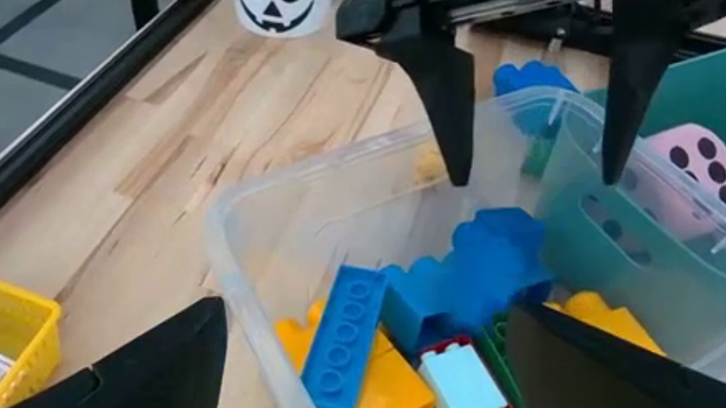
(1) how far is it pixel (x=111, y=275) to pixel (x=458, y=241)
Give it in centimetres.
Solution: 25.9
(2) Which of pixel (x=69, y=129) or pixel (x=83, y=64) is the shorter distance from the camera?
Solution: pixel (x=69, y=129)
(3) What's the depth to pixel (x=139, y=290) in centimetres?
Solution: 38.6
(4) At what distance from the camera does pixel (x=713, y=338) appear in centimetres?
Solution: 31.5
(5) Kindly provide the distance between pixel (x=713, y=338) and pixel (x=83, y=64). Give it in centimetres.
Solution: 212.4
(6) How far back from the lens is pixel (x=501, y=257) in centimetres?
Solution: 38.1
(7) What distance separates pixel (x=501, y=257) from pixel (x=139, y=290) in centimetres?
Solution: 26.6
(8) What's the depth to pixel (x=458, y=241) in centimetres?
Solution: 37.0
